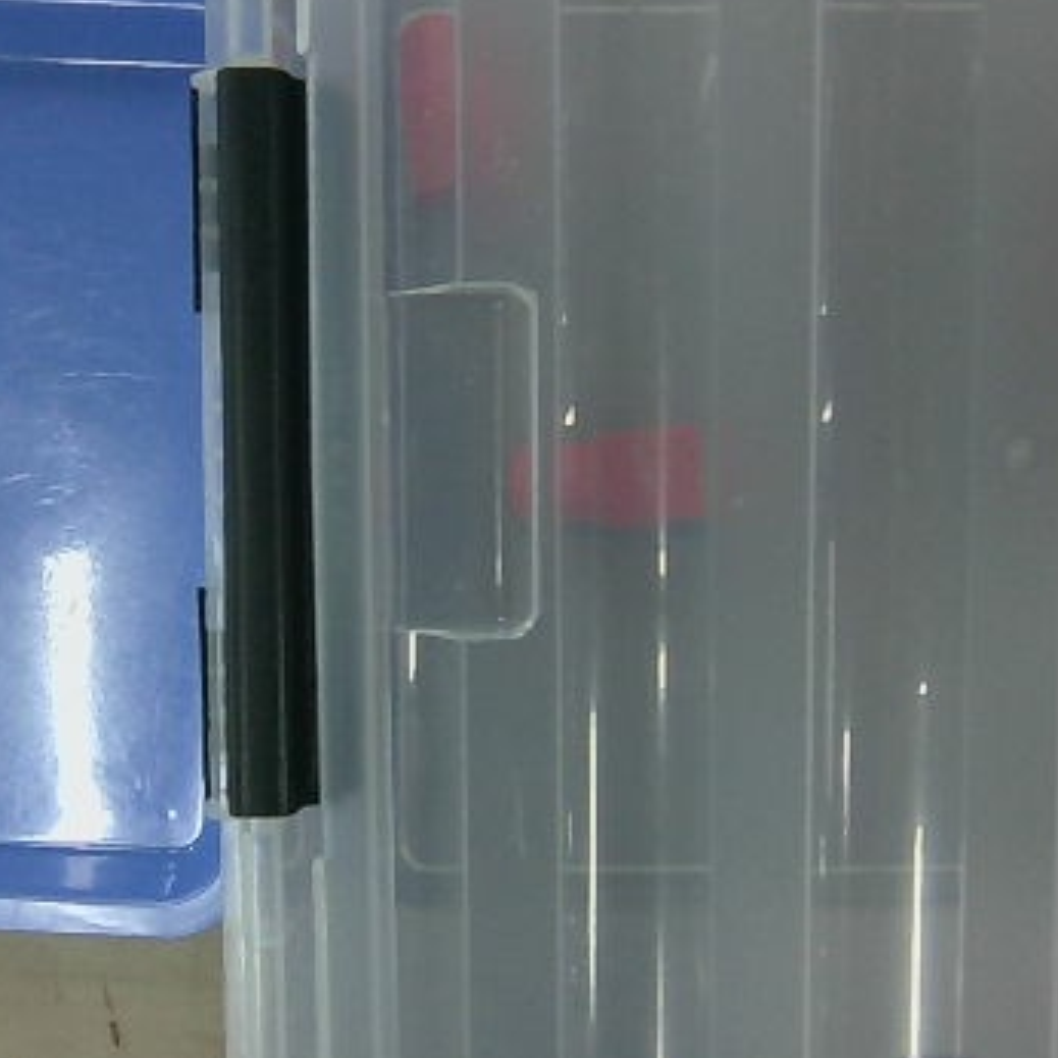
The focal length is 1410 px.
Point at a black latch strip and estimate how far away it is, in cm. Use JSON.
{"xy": [261, 99], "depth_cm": 32.7}
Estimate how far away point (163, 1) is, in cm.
47.8
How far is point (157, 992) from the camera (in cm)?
52.8
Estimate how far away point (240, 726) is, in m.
0.34
